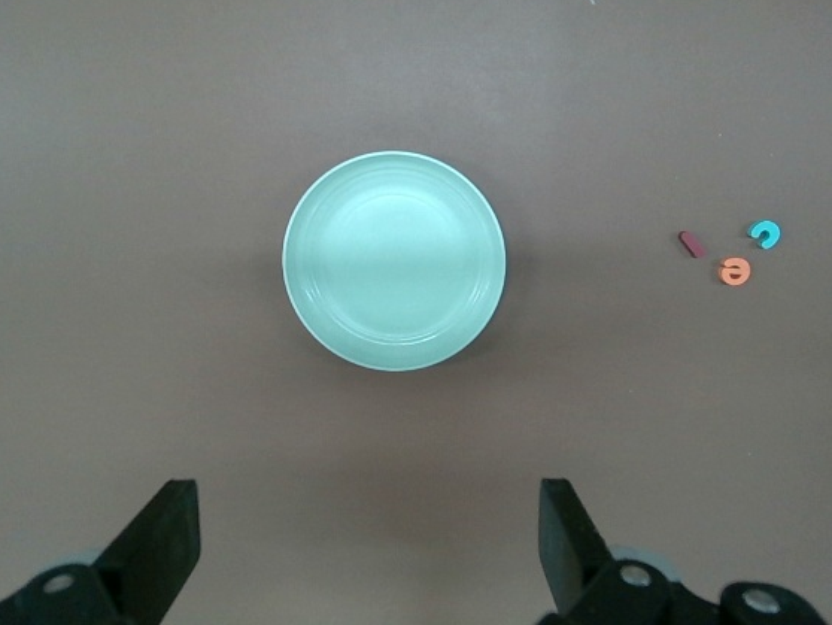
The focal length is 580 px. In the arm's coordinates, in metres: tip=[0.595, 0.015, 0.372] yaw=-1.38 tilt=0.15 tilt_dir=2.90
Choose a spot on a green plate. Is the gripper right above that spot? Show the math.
Green plate: pixel (394, 245)
Spot straight below the gripper: (421, 250)
Offset right in the picture: about -0.026 m
Offset up in the picture: about 0.005 m
Picture right, in the arm's axes = (cos(yaw), sin(yaw)) = (cos(-1.38), sin(-1.38)) = (0.190, -0.982)
Picture up, in the arm's axes = (-sin(yaw), cos(yaw)) = (0.982, 0.190)
Move = offset right * picture right + offset up * picture up = -0.026 * (0.190, -0.982) + 0.005 * (0.982, 0.190) = (0.000, 0.026) m
New position = tip + move = (0.595, 0.015) + (0.000, 0.026) = (0.595, 0.041) m
Length of the move = sqrt(0.000^2 + 0.026^2) = 0.026 m
Lined up (within 0.02 m)? 0.026 >= 0.02, so no
